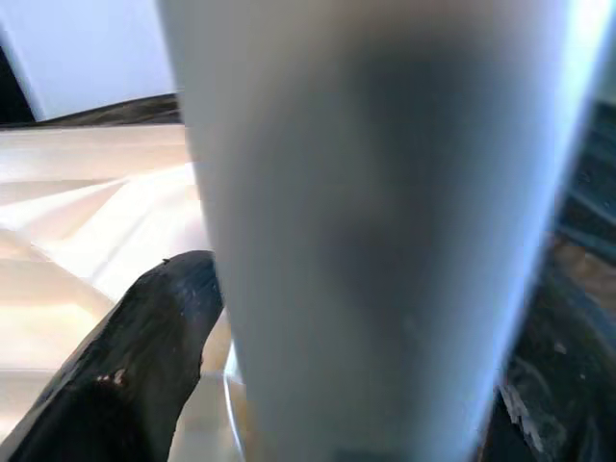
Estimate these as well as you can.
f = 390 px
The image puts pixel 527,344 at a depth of 0.063m.
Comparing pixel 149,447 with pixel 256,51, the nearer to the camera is pixel 256,51.
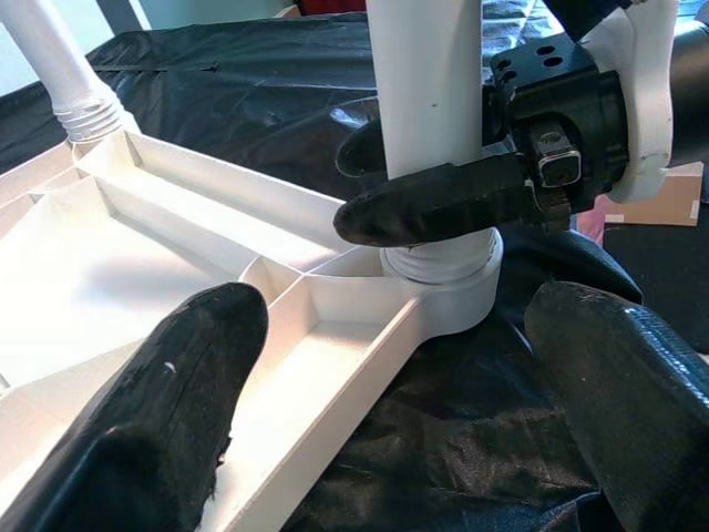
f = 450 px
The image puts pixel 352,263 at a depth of 0.202m.
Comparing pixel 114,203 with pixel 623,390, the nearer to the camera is pixel 623,390.
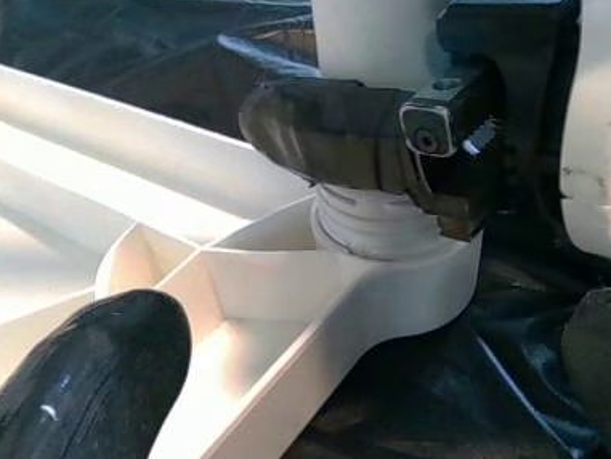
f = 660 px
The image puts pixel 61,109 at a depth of 0.294m.
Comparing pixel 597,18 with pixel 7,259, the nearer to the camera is pixel 597,18.
